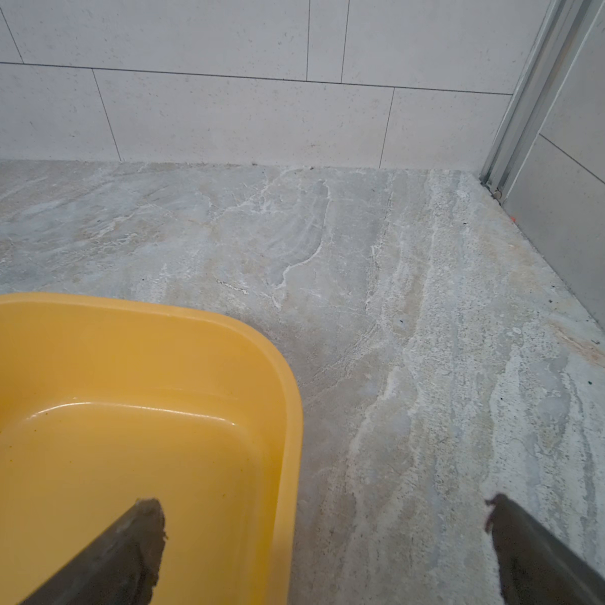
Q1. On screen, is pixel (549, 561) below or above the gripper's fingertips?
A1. Below

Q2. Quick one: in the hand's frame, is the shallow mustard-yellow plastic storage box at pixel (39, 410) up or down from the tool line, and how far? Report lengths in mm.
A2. Down by 32 millimetres

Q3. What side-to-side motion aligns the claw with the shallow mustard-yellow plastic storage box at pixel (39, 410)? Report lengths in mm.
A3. Left by 152 millimetres

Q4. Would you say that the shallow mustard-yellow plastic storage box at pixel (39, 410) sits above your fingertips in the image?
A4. Yes

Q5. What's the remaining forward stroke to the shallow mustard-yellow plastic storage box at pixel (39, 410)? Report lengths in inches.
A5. About 3.0 inches

